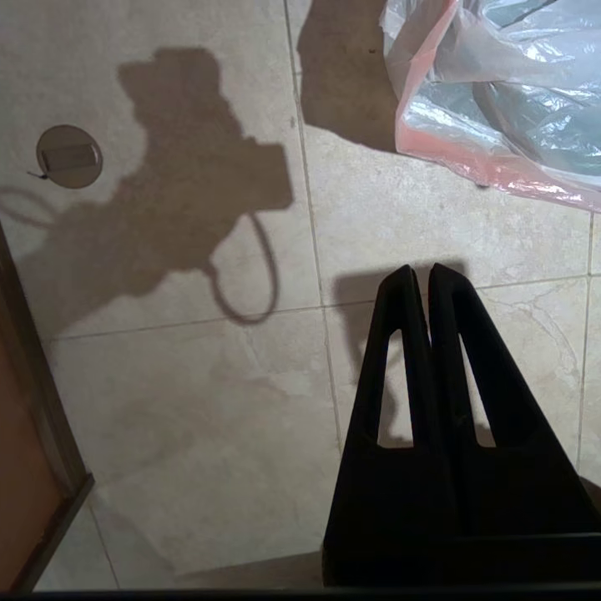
(1) Quick one: is the round floor drain under 0.03 m wide?
Solution: no
(2) How far into the scene is the round floor drain, counting from the camera?
Solution: The round floor drain sits about 0.52 m away.
